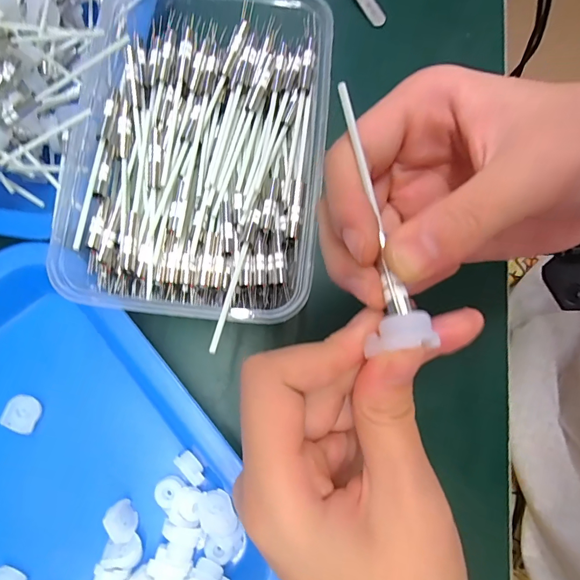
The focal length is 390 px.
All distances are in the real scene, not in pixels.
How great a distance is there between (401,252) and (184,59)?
0.534 ft

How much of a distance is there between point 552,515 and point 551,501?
11 mm

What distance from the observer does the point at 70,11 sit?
0.25 meters

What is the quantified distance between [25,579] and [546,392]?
0.43 meters

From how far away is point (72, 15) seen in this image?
25.1cm

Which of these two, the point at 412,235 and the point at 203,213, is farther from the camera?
the point at 203,213

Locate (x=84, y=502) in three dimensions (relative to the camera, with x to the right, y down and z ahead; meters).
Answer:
(-0.112, 0.116, 0.189)

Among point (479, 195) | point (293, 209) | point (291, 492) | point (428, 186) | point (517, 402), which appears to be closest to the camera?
point (291, 492)

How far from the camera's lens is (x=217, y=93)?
0.21 meters

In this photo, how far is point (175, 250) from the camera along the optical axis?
0.629 ft

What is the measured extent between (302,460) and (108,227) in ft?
0.48

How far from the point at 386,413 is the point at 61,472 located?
0.607 feet

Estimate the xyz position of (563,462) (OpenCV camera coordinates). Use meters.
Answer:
(0.225, 0.146, 0.334)

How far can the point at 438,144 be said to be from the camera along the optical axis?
147mm

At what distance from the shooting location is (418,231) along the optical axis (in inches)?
4.57

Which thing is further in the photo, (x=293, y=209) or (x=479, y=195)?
(x=293, y=209)

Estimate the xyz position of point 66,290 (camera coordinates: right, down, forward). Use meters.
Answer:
(-0.095, 0.001, 0.156)

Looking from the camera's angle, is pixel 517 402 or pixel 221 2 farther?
pixel 517 402

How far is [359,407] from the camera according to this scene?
0.12 m

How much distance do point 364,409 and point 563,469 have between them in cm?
31.6

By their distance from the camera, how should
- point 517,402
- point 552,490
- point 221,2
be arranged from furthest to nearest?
point 517,402
point 552,490
point 221,2

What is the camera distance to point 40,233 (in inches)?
7.69

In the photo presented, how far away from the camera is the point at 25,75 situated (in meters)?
0.22
